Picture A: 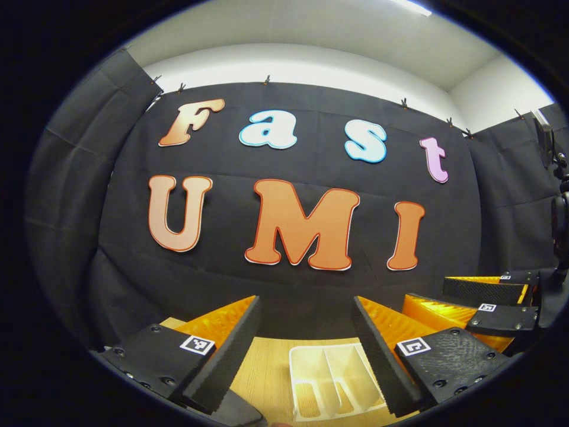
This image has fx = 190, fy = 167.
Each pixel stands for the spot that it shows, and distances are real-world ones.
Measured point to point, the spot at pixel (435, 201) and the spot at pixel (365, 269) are 18 inches apart.
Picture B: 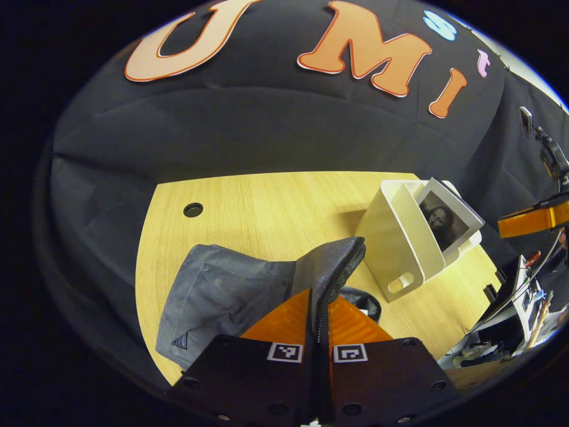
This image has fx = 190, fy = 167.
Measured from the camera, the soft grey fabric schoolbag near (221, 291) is 13 inches away.
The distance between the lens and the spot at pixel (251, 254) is 17 inches.
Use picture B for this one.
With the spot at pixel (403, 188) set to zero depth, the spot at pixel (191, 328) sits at -5 inches.
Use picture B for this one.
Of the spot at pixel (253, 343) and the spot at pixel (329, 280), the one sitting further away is the spot at pixel (329, 280).
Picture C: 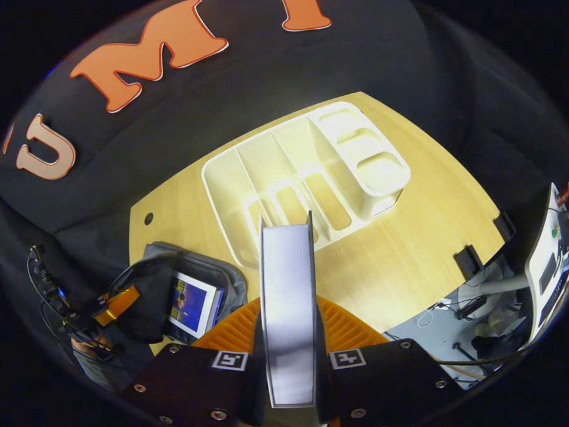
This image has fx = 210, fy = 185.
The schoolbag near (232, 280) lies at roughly 17 inches from the camera.
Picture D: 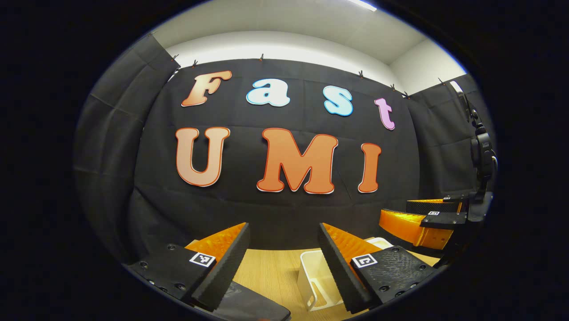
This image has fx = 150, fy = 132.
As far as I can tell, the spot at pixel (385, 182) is 27 inches from the camera.
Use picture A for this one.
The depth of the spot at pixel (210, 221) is 25 inches.
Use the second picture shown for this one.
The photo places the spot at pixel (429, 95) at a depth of 16 inches.
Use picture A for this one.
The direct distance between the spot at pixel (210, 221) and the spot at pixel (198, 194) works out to 5 inches.
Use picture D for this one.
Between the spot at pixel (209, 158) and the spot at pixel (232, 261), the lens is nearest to the spot at pixel (232, 261).
